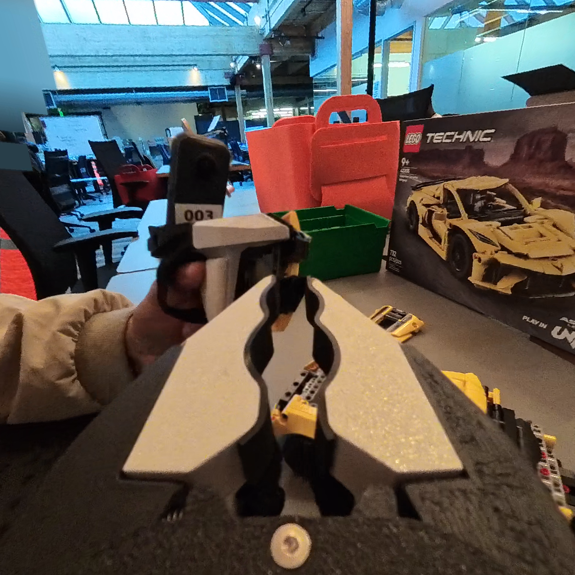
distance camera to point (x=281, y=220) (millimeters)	158
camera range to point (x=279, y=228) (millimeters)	153
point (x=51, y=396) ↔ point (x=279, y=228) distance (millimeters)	276
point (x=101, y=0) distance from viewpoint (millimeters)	5469
